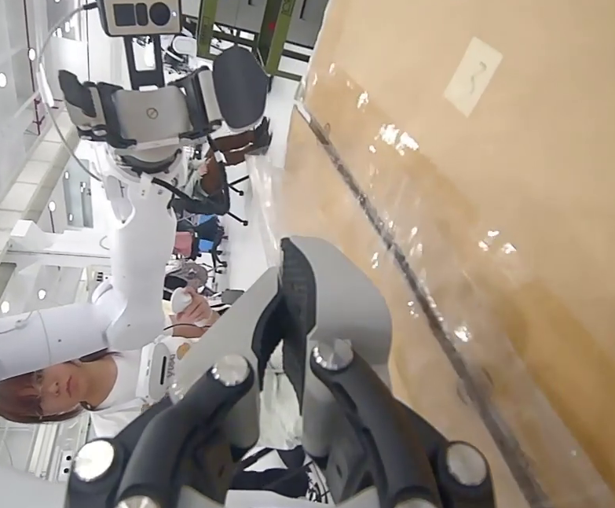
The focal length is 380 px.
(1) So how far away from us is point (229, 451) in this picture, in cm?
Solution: Around 8.0 cm.
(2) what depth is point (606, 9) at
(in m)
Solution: Around 0.087 m.
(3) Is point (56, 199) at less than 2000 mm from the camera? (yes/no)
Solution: No.
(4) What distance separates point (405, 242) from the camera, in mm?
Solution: Around 155 mm.
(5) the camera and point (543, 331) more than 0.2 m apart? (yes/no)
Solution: No.
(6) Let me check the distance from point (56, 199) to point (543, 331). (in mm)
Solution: Around 6901 mm.
